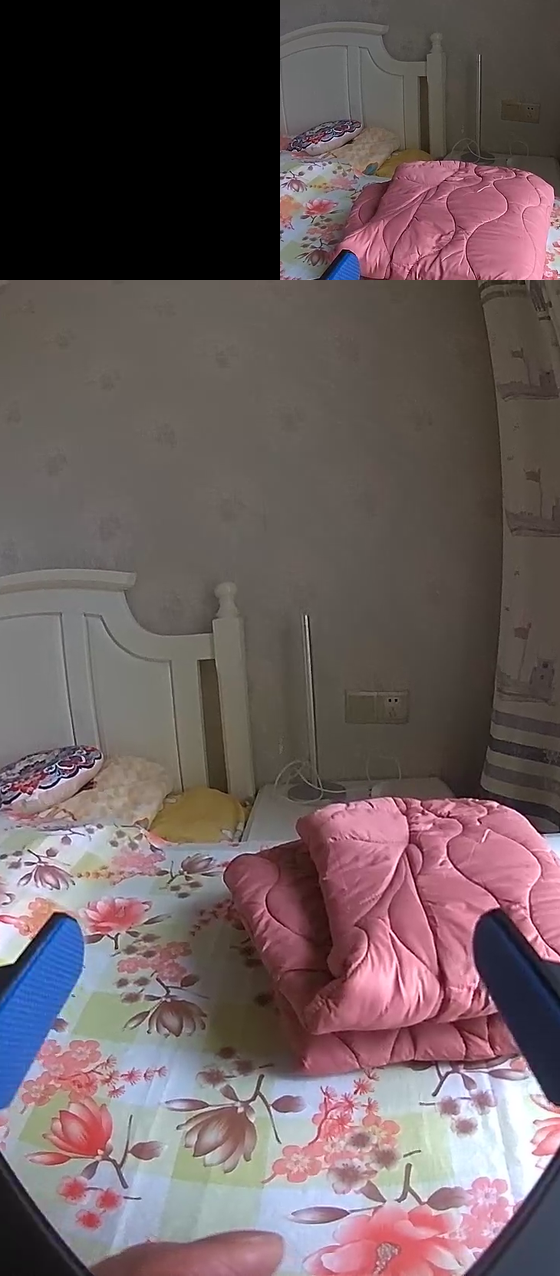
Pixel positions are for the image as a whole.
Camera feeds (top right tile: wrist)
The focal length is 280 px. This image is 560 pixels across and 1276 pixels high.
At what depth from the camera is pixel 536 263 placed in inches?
10.54

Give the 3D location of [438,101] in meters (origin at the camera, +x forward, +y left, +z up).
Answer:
(1.309, -0.086, 0.181)

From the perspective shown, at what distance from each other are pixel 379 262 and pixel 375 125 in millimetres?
1222

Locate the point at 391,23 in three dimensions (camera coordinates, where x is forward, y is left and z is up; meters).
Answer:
(1.346, 0.164, 0.592)

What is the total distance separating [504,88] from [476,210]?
1.004m

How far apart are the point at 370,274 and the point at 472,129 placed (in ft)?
3.642

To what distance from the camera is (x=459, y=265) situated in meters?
0.258

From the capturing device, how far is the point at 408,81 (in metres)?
1.342

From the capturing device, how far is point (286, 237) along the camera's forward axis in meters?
0.484

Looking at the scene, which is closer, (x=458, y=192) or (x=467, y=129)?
(x=458, y=192)

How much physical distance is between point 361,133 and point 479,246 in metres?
1.156

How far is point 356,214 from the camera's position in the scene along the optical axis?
0.406 metres

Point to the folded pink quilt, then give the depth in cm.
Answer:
(456, 233), 29.6 cm

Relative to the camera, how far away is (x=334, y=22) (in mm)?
1413

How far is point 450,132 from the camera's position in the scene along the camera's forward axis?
136.5cm

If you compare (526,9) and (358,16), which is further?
(358,16)

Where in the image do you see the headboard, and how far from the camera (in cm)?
(324, 74), 151.5 cm

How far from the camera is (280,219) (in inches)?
21.01
